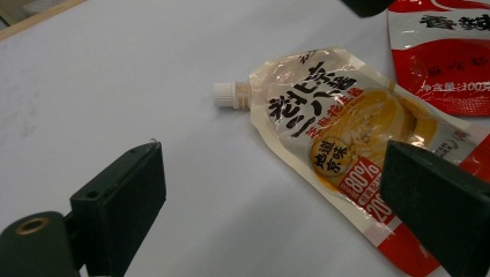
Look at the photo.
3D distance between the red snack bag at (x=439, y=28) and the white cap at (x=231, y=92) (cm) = 17
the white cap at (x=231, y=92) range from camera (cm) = 18
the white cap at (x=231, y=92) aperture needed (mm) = 16
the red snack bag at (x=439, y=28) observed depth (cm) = 20
